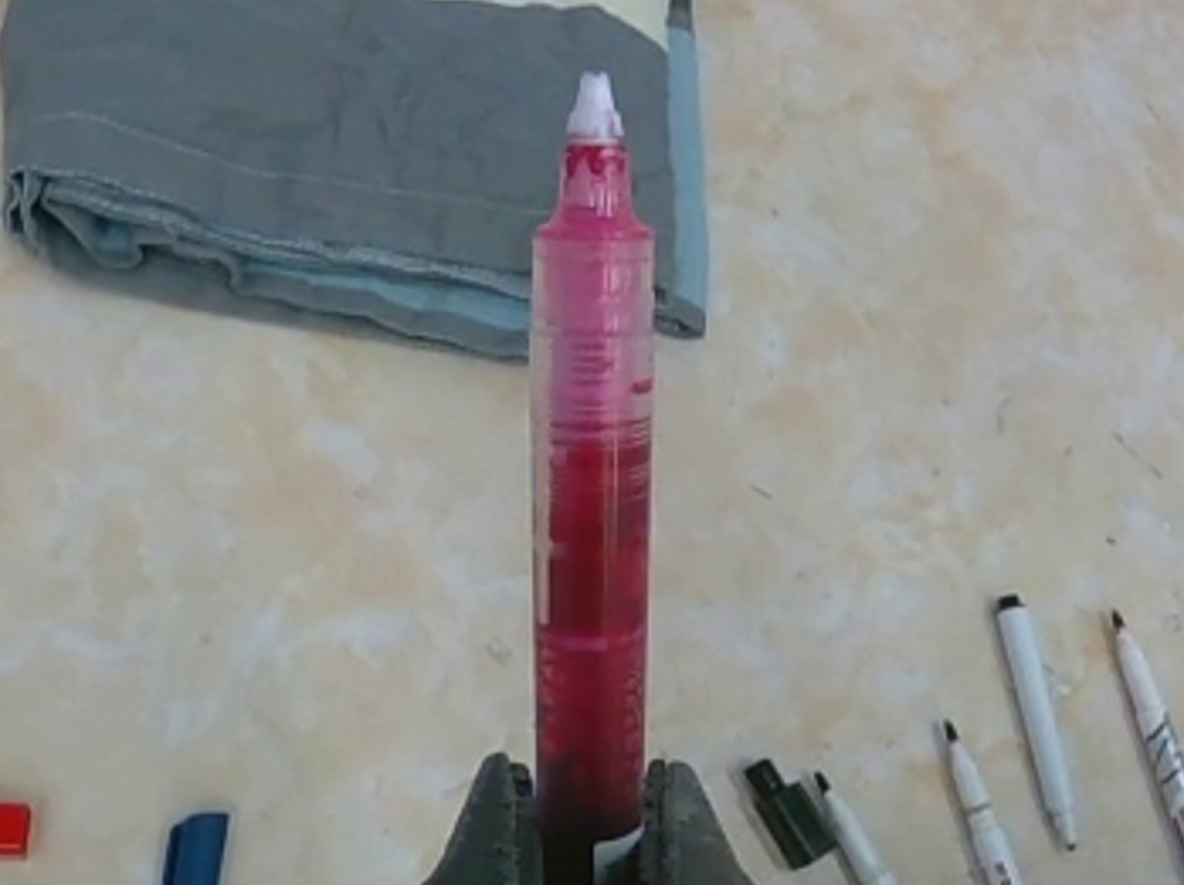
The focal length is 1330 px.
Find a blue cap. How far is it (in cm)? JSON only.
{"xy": [198, 842], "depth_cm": 34.1}
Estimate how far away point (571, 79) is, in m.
0.414
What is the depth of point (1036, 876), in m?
0.416
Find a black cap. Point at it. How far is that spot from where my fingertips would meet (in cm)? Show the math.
Where the fingertips would meet: at (606, 797), depth ≈ 14.9 cm
Black cap: at (802, 835), depth ≈ 38.6 cm
Forward = object depth − fingertip depth = 38.6 − 14.9 = 23.7 cm
Right of the fingertips ≈ 5.9 cm
Down from the fingertips ≈ 4.2 cm
Total distance = √(forward² + right² + down²) = √(23.7² + 5.9² + 4.2²) = 24.8 cm
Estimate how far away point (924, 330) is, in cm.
47.3
